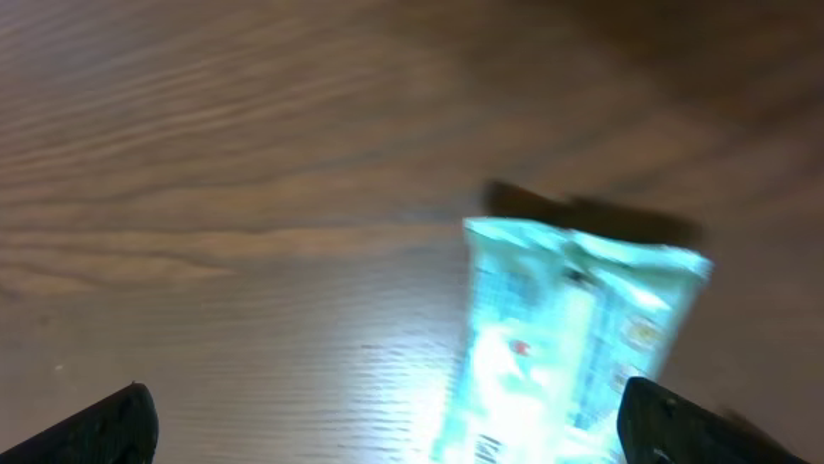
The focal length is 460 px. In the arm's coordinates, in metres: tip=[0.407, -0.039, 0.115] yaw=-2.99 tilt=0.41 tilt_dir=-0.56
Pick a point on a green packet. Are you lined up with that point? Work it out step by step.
Green packet: pixel (583, 297)
Where the gripper would land: (464, 285)
Gap right in the picture ≈ 0.048 m
Gap up in the picture ≈ 0.006 m (as if seen from straight overhead; perspective puts the point's pixel below the landing spot)
Picture right, in the arm's axes = (cos(yaw), sin(yaw)) = (cos(-2.99), sin(-2.99)) = (-0.989, -0.151)
Picture up, in the arm's axes = (-sin(yaw), cos(yaw)) = (0.151, -0.989)
Move = gap right * picture right + gap up * picture up = 0.048 * (-0.989, -0.151) + 0.006 * (0.151, -0.989) = (-0.047, -0.013) m
Target = tip + move = (0.407, -0.039) + (-0.047, -0.013) = (0.360, -0.052) m
Length of the move = sqrt((-0.047)^2 + (-0.013)^2) = 0.049 m
Lined up (within 0.02 m)? 0.049 >= 0.02, so no
